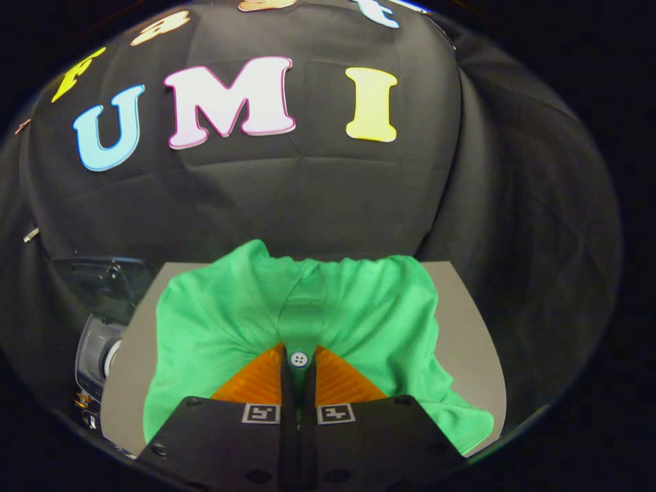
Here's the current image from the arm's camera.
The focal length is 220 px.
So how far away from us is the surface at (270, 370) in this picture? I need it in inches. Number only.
3.8
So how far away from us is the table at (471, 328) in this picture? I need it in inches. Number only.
8.3
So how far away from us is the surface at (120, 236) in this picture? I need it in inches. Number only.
22.3
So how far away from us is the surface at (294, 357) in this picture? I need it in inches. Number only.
4.5
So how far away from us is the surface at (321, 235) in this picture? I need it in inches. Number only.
29.4
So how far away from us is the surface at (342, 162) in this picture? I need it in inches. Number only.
23.9
